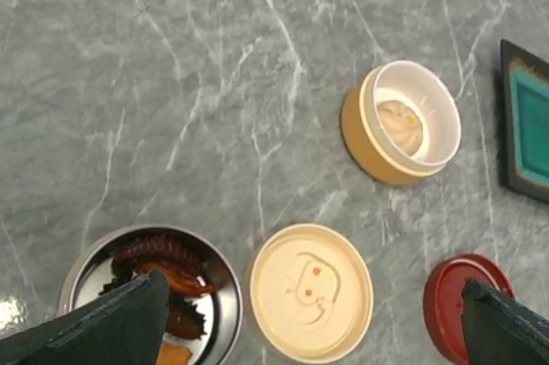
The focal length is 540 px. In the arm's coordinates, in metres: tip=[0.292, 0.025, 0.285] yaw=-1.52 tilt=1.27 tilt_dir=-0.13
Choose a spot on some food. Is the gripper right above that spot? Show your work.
Food: pixel (173, 358)
Where the gripper would land: (127, 362)
Offset right in the image ≈ 0.023 m
Offset up in the image ≈ 0.002 m
Image right, in the arm's axes = (cos(yaw), sin(yaw)) = (cos(-1.52), sin(-1.52)) = (0.051, -0.999)
Image up, in the arm's axes = (-sin(yaw), cos(yaw)) = (0.999, 0.051)
Move = offset right × image right + offset up × image up = 0.023 × (0.051, -0.999) + 0.002 × (0.999, 0.051) = (0.003, -0.023) m
Target = tip + move = (0.292, 0.025) + (0.003, -0.023) = (0.295, 0.002) m
Length of the move = √(0.003² + (-0.023)²) = 0.023 m
Lined up (within 0.02 m)? 0.023 ≥ 0.02, so no
